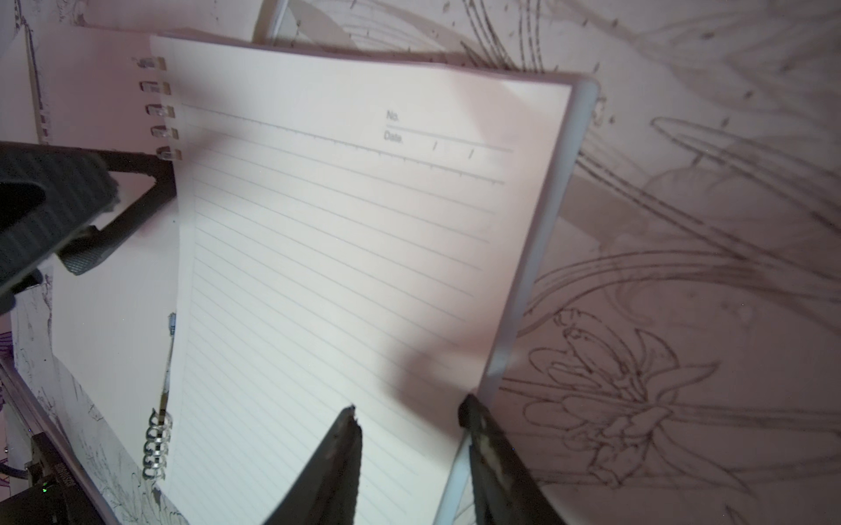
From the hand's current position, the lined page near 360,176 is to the left.
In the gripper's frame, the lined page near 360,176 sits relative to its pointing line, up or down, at 66 millimetres up.
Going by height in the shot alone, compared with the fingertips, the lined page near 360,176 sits higher.
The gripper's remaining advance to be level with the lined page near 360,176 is 41 millimetres.
